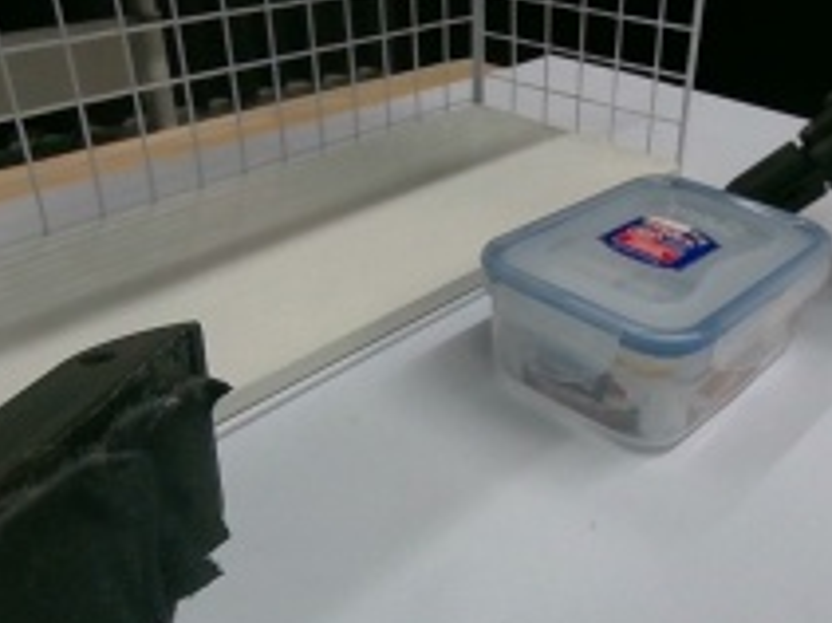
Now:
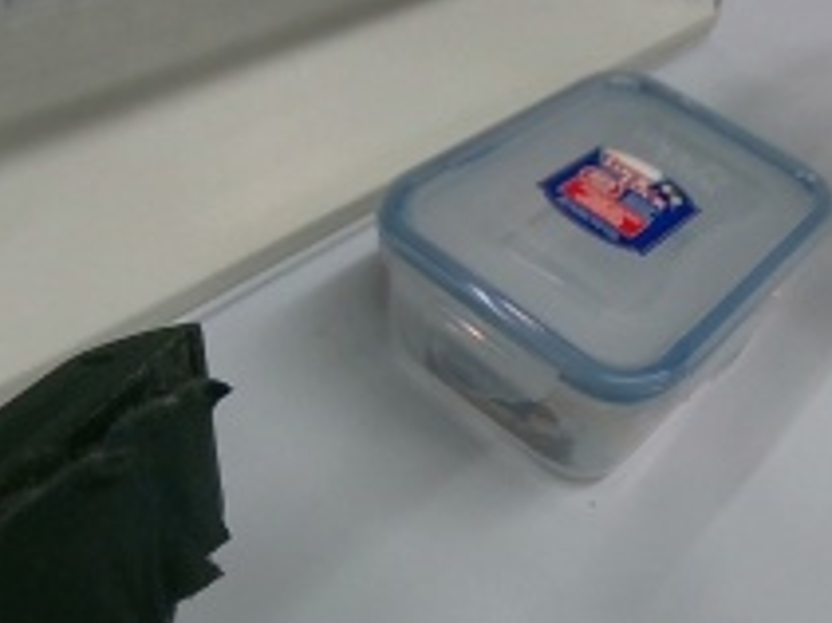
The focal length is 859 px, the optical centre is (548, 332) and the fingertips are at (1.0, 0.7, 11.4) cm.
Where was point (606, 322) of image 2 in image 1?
[654, 308]
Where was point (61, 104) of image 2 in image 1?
[145, 275]
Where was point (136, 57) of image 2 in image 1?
[203, 240]
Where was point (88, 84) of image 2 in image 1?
[166, 261]
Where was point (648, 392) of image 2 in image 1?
[689, 347]
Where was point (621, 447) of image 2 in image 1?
[681, 420]
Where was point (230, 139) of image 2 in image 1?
[283, 283]
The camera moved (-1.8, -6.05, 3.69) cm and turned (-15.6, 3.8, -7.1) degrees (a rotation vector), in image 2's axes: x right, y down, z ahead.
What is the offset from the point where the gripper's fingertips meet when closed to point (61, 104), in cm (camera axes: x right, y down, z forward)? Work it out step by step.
In image 1: (145, 275)
Lens distortion: small
With the camera's turn undone = (145, 275) rotated by (15.6, -3.8, 7.1) degrees = (69, -37)
Parallax in y = -37 - 104 = -141 px
Pixels from centre = -37 - 332 = -369 px
Depth = (focal length * move down - pixels from centre * move ahead) / parallax = (859 * (-6.05) - (-369) * 3.69) / (-141) = (-5196.95 - (-1361.61)) / (-141) = -3835.34 / (-141) = 27.2 cm
Right of the camera ~ -15.6 cm
Down from the camera ~ -7.3 cm
Offset = (right, down, depth) - fingertips = (-15.6, -7.3, 27.2) - (1.0, 0.7, 11.4) = (-16.6, -8.0, 15.8) cm
Would the fingertips close on that exact spot? no
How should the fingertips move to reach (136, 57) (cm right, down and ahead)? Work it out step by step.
In image 1: (203, 240)
Lens distortion: small
With the camera's turn undone = (203, 240) rotated by (15.6, -3.8, 7.1) degrees = (135, -69)
Parallax in y = -69 - 57 = -126 px
Pixels from centre = -69 - 332 = -401 px
Depth = (focal length * move down - pixels from centre * move ahead) / parallax = (859 * (-6.05) - (-401) * 3.69) / (-126) = (-5196.95 - (-1479.69)) / (-126) = -3717.26 / (-126) = 29.5 cm
Right of the camera ~ -14.3 cm
Down from the camera ~ -9.5 cm
Offset = (right, down, depth) - fingertips = (-14.3, -9.5, 29.5) - (1.0, 0.7, 11.4) = (-15.3, -10.2, 18.1) cm
Would the fingertips close on that exact spot? no
